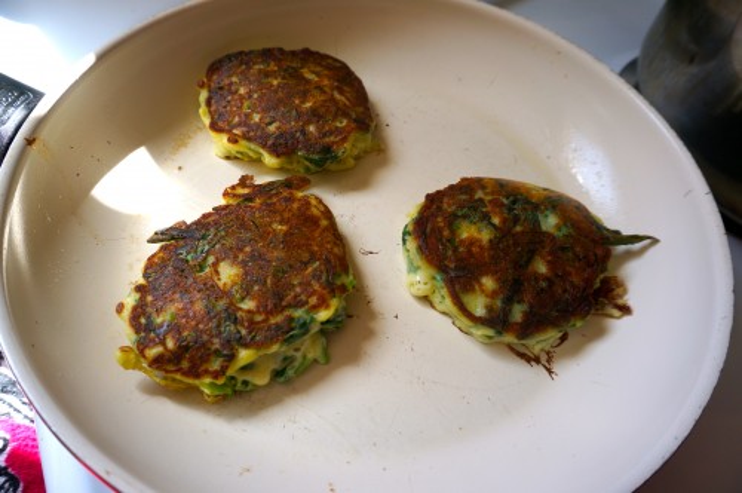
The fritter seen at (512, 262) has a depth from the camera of 31.6cm.
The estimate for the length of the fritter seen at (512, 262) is 8.3cm.
